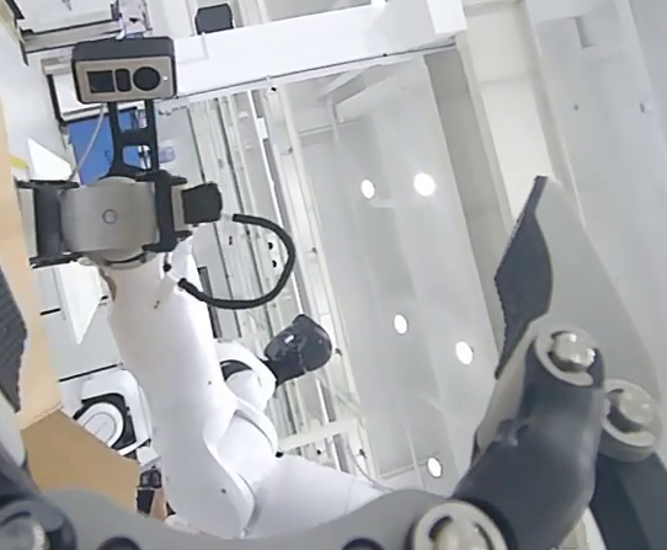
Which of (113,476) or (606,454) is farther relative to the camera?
(113,476)

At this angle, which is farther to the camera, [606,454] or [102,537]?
[606,454]

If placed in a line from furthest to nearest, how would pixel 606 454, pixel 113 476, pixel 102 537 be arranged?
pixel 113 476 → pixel 606 454 → pixel 102 537

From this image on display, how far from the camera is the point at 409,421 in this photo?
757.2 centimetres

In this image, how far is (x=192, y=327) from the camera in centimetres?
47.4

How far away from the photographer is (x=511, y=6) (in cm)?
527.7

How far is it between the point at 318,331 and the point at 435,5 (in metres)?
4.10

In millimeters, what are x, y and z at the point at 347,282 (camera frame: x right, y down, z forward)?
(176, 76, 7474)

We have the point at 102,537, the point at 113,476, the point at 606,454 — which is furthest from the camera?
the point at 113,476

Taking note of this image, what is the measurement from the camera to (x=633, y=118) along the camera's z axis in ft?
16.41

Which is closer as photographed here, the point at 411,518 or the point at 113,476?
the point at 411,518

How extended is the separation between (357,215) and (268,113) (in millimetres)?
1697

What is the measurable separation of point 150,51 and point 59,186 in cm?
10.4

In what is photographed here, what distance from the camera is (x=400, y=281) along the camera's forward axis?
7226 mm

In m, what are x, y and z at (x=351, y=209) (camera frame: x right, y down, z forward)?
(0.235, -0.807, 7.393)

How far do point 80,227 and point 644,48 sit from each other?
17.666 ft

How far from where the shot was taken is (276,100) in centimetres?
722.9

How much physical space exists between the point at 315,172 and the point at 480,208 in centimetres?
210.8

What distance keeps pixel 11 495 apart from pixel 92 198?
291mm

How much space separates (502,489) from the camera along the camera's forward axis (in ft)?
0.23

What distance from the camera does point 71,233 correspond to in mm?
331

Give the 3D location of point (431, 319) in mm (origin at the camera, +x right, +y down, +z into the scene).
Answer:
(1097, 474, 7140)

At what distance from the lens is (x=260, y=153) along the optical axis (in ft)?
23.91
